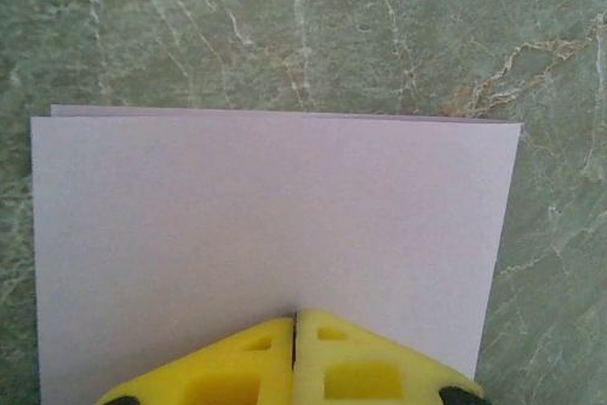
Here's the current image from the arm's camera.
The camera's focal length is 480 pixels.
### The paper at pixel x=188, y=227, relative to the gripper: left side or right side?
Left

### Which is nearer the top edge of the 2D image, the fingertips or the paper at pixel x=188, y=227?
The paper at pixel x=188, y=227

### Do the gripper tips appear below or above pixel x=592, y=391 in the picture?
Above

